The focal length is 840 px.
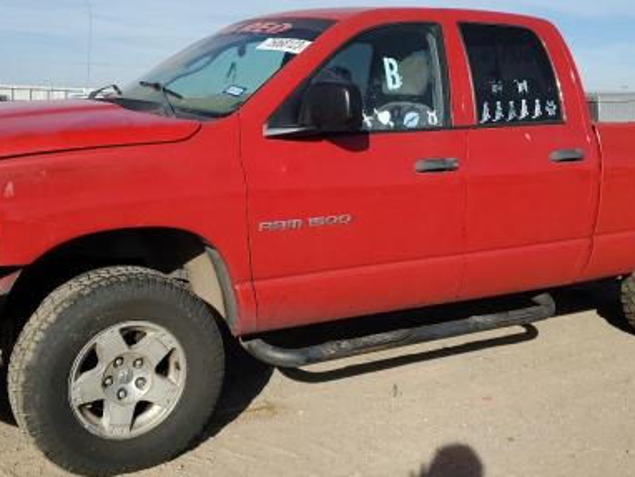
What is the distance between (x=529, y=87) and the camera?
15.2ft

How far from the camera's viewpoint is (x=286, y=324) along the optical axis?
13.0 feet

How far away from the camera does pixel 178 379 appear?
11.9 ft

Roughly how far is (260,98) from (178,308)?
1.00 metres

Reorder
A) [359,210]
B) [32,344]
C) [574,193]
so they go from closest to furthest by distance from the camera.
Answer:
[32,344] → [359,210] → [574,193]

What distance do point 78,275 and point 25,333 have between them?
0.44m

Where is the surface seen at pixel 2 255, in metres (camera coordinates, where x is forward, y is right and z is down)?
(3.18, -1.19, 0.06)

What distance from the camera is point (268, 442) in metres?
3.93

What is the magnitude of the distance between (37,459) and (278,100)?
1.90 metres

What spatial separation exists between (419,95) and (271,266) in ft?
4.08

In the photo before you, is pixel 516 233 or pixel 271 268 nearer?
pixel 271 268

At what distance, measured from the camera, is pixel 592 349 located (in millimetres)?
5301

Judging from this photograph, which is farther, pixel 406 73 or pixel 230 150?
pixel 406 73

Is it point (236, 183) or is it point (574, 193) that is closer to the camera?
point (236, 183)

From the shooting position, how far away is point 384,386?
181 inches

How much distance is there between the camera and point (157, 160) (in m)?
3.47

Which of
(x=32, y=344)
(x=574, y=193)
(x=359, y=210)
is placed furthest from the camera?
(x=574, y=193)

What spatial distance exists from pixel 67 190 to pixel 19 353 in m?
0.67

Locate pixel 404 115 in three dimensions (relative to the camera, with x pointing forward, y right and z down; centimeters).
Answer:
(422, 44, -62)

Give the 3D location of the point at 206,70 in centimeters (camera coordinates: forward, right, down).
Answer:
(437, -58, -88)

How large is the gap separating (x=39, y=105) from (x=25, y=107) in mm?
69

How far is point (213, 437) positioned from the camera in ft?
13.0

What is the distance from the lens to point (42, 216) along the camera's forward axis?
10.6ft
